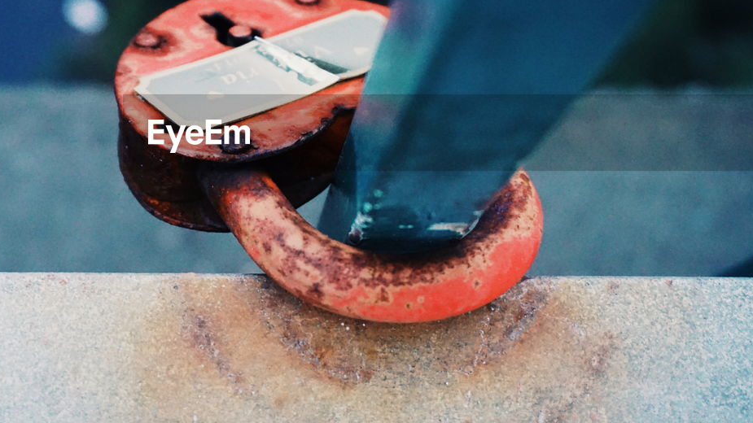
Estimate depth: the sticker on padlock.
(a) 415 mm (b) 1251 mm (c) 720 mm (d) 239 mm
(d) 239 mm

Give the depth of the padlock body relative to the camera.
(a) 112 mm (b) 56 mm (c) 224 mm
(c) 224 mm

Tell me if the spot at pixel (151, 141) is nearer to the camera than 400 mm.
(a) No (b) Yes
(b) Yes

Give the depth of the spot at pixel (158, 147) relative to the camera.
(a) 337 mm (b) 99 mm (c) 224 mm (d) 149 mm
(c) 224 mm

